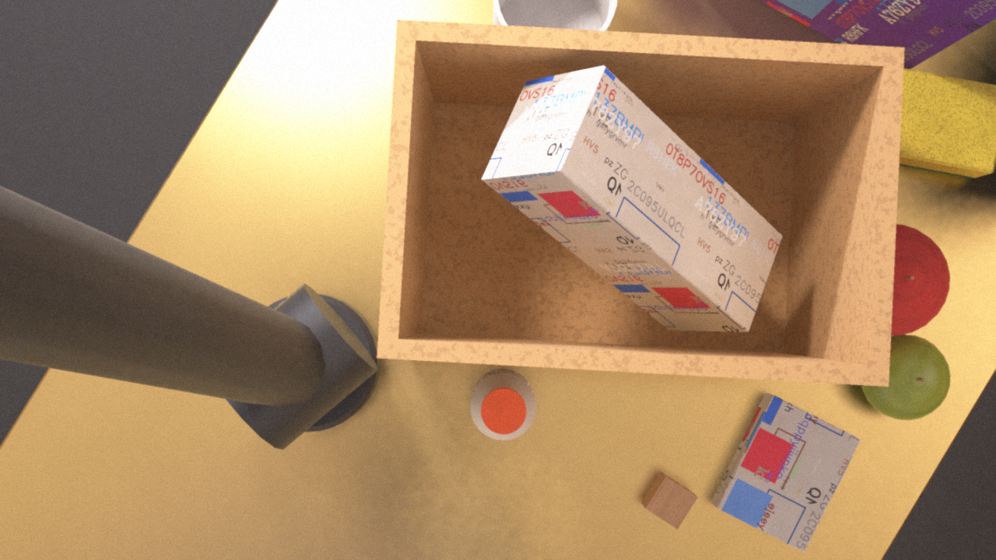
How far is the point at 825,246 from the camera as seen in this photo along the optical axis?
2.746 feet

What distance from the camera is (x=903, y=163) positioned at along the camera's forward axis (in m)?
0.938

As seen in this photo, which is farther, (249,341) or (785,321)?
(785,321)

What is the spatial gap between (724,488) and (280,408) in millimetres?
337

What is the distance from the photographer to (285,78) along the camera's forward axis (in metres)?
0.951

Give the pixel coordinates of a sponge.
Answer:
(948, 124)

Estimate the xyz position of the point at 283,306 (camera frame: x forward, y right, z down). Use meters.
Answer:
(0.831, -0.144, 0.018)

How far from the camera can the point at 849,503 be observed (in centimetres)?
94.2

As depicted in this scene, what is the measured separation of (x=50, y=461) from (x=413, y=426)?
277 millimetres

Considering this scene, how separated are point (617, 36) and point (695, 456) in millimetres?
359

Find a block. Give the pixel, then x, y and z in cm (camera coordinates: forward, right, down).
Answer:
(669, 500), at (91.4, 12.7, 16.3)

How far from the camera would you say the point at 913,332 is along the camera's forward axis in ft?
3.102

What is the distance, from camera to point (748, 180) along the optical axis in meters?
0.946

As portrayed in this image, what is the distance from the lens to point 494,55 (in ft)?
2.497

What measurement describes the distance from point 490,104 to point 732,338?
0.256 metres

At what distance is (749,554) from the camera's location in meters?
0.941

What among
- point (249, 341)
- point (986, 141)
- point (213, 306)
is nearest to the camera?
point (213, 306)

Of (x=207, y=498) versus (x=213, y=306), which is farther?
(x=207, y=498)

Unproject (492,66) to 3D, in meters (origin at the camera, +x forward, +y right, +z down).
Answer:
(0.795, -0.003, -0.137)
